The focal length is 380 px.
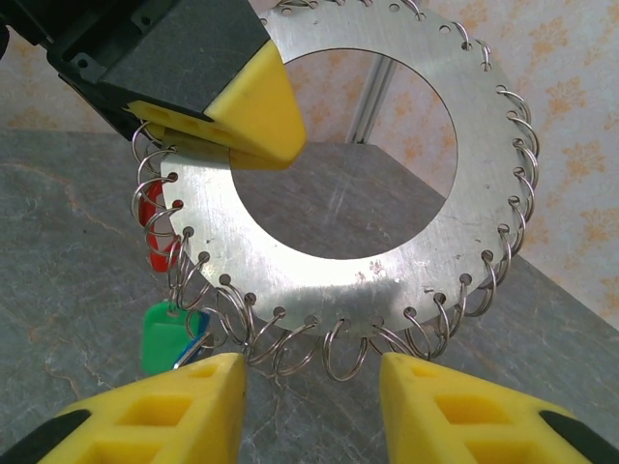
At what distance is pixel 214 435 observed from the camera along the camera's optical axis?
67 mm

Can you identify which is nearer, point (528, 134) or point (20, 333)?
point (528, 134)

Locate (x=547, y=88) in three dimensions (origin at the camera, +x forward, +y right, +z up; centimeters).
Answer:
(55.3, 34.7, 20.8)

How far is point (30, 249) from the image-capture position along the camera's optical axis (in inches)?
13.15

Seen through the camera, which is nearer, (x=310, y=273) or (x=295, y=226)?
(x=310, y=273)

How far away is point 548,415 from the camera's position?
0.205 ft

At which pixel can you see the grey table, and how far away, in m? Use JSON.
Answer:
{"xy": [68, 222], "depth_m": 0.374}

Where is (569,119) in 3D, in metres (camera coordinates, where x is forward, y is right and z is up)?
(0.533, 0.364, 0.156)

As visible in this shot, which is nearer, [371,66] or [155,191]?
[155,191]

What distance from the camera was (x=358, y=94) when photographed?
82.5cm

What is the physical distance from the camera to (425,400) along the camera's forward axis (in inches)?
2.65

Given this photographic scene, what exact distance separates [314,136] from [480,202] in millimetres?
730

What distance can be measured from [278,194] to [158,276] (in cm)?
22.9

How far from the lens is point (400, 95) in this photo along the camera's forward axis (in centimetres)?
79.0

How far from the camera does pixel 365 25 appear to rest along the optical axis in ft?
0.507

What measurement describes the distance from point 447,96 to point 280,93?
0.065 meters

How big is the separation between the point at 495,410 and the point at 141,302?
1.024 ft

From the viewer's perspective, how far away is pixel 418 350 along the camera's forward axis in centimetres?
12.9
